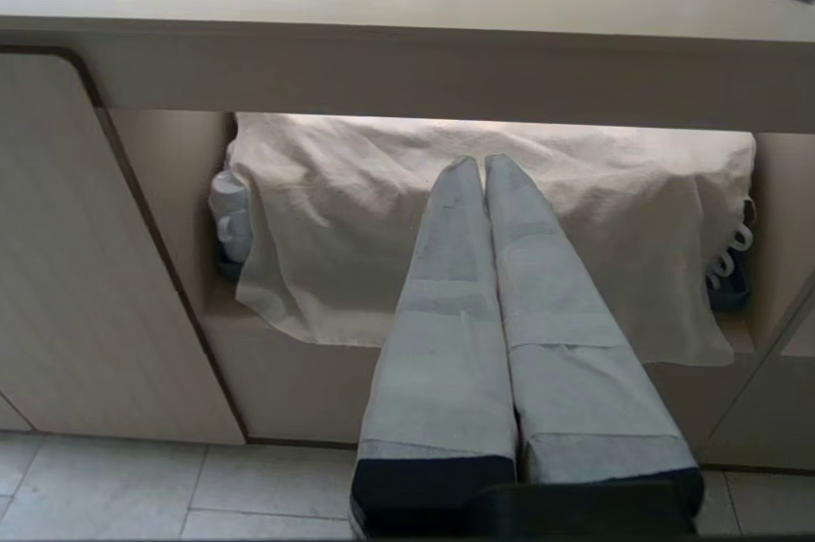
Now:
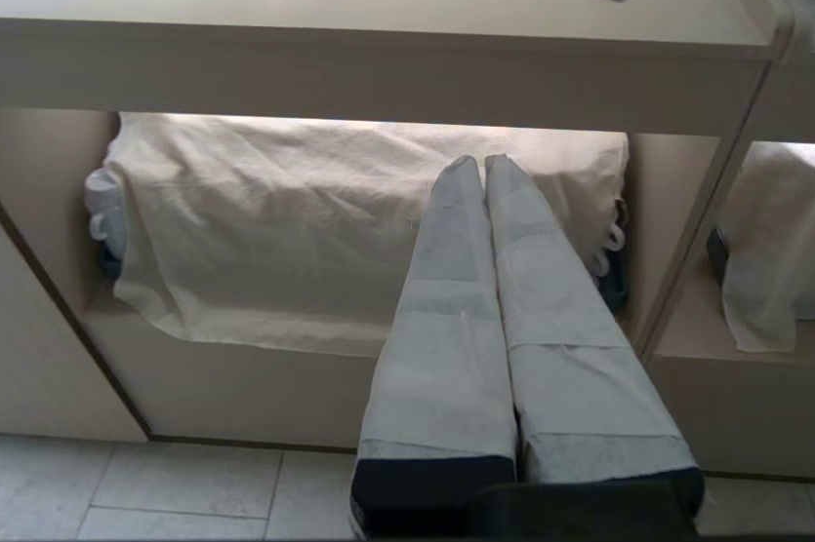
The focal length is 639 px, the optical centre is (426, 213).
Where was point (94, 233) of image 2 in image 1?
[221, 235]
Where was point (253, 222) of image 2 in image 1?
[380, 225]
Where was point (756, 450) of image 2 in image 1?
out of view
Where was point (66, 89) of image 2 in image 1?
[248, 91]
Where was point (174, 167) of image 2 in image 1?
[299, 169]
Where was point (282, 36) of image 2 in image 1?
[485, 38]
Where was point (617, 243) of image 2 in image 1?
[744, 243]
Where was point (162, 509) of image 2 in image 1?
[262, 512]
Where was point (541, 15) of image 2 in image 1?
[739, 17]
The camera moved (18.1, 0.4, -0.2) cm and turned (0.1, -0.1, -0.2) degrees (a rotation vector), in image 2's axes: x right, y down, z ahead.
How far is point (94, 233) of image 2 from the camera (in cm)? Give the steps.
Match in image 1: (221, 235)
Lens distortion: small
Corrected for the turn = (221, 235) rotated by (-0.1, 0.1, 0.2) degrees = (222, 235)
Shift in x = 222 − 94 = 128 px
Pixels from centre = 222 − 426 = -204 px
Depth = (focal length × move right − pixels from centre × move ahead) ÷ shift = (639 × 18.1 − (-204) × (-0.2)) ÷ 128 = (11565.9 − 40.8) ÷ 128 = 11525.1 ÷ 128 = 90.0 cm
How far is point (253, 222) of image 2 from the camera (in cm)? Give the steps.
Match in image 1: (380, 225)
Lens distortion: small
Corrected for the turn = (380, 225) rotated by (-0.1, 0.1, 0.2) degrees = (381, 226)
Shift in x = 381 − 253 = 128 px
Pixels from centre = 381 − 426 = -45 px
Depth = (focal length × move right − pixels from centre × move ahead) ÷ shift = (639 × 18.1 − (-45) × (-0.2)) ÷ 128 = (11565.9 − 9) ÷ 128 = 11556.9 ÷ 128 = 90.3 cm
